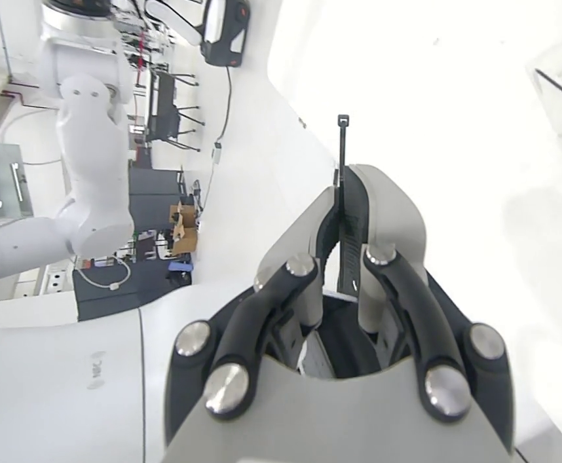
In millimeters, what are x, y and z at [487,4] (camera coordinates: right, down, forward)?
(189, -209, 207)

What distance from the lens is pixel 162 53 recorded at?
468.7cm

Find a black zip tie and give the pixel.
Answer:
(344, 139)

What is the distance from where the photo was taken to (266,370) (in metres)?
0.07

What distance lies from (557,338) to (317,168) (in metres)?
1.61

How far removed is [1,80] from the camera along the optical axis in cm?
594.2

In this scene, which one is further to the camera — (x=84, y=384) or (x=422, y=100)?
(x=84, y=384)

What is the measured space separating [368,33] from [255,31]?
2.59m

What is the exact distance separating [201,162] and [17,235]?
4.04m

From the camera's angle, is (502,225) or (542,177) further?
(502,225)

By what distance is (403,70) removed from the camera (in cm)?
30.4

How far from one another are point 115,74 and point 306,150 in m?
1.48

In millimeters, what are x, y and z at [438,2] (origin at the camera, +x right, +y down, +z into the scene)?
(167, -246, 250)

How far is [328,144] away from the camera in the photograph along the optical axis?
18.00 inches

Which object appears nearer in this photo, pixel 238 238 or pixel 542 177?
pixel 542 177

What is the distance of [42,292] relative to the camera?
5.23 meters

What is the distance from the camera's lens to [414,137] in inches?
11.95

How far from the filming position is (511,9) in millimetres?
189
